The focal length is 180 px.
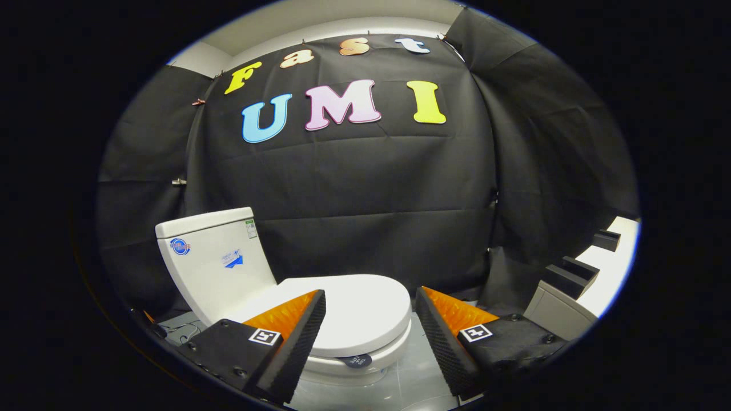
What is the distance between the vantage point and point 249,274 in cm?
48.1

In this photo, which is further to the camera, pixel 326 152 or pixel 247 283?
pixel 326 152

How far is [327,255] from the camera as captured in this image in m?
0.856

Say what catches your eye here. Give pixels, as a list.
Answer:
- bowl (390, 353)
- toilet lid (348, 310)
- pale floor (417, 376)

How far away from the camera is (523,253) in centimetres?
63.8

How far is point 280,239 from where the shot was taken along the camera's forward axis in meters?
0.848

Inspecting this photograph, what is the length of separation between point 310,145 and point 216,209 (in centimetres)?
75.7

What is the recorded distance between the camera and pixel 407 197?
0.824 meters

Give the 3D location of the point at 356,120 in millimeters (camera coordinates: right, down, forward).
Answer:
(-66, -474, 773)

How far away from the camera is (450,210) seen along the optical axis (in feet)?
2.717

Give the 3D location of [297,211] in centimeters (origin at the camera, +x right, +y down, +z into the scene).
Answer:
(-35.1, 1.9, 83.3)

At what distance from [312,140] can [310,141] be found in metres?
0.014

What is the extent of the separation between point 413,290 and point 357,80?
133.2 cm

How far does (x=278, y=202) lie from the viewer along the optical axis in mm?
829

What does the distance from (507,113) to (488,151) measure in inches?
11.54

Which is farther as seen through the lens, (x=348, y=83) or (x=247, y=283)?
(x=348, y=83)

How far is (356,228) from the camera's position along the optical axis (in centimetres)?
83.9
